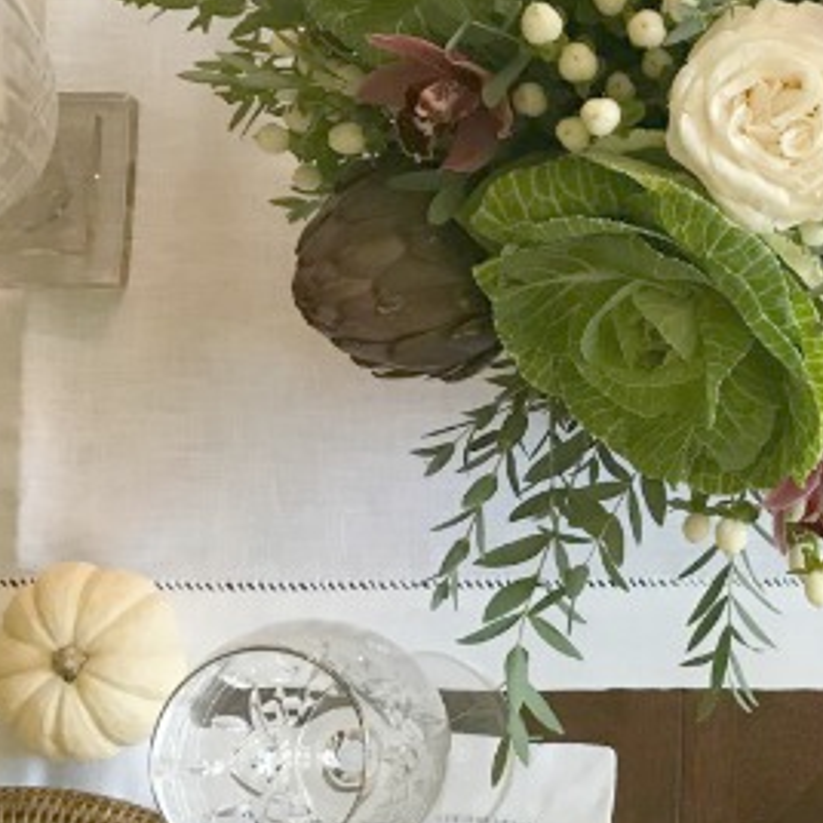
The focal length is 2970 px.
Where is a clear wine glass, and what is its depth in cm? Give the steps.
Position in the image: (320, 756)
Edges: (152, 775), (499, 729)
Apparent span = √((499 − 152)² + (775 − 729)²) = 350 px
True span ≈ 14.1 cm
Depth = focal length × true span / apparent span = 2970 × 14.1 / 350 = 119.6 cm
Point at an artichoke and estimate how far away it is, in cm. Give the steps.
Position in the image: (394, 284)
Edges: (323, 207), (477, 370)
Apparent span = √((477 − 323)² + (370 − 207)²) = 224 px
True span ≈ 7.7 cm
Depth = focal length × true span / apparent span = 2970 × 7.7 / 224 = 102.1 cm
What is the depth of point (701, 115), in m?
0.904
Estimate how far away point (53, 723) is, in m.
1.202
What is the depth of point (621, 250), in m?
0.918
